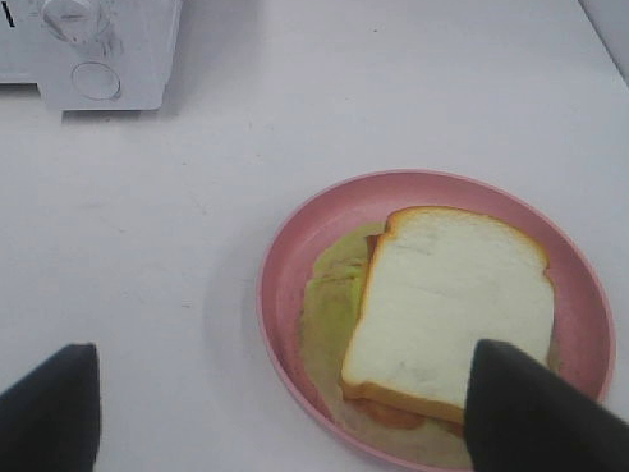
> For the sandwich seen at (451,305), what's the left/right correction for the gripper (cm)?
Right: 9.9 cm
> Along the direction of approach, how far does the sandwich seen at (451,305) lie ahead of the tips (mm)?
215 mm
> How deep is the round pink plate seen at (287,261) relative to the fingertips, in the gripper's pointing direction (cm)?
28.0 cm
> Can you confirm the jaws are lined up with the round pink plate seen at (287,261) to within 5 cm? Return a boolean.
False
